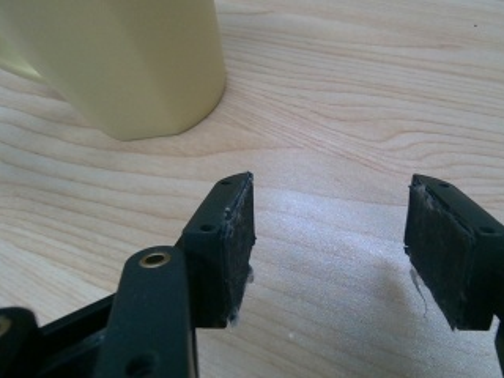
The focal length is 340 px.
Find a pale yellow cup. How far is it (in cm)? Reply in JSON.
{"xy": [126, 54], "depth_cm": 12.6}
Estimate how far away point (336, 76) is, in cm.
17.7
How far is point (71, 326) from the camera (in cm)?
6.2
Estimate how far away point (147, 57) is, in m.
0.13
